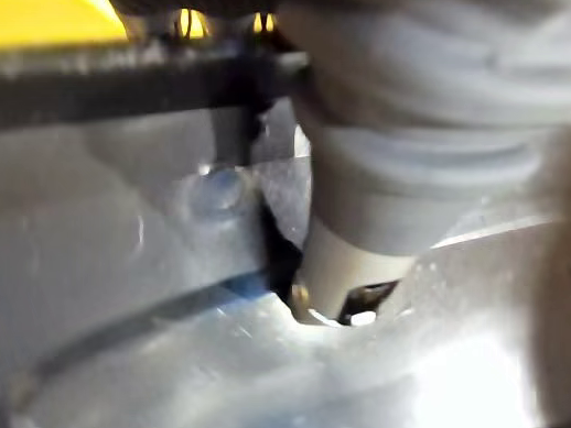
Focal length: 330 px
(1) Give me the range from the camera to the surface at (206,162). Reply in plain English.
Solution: Approximately 0.108 m.
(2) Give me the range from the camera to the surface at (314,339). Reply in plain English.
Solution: Approximately 0.123 m.
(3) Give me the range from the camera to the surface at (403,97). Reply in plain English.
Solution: Approximately 0.044 m.
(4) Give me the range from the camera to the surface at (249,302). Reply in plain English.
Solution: Approximately 0.095 m.
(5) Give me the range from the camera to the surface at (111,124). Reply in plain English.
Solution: Approximately 0.143 m.
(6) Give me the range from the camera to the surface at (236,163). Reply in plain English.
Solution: Approximately 0.123 m.
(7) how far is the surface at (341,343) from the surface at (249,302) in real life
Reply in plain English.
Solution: About 0.050 m apart.
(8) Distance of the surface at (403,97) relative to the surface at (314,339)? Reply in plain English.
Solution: It comes to 0.100 m.
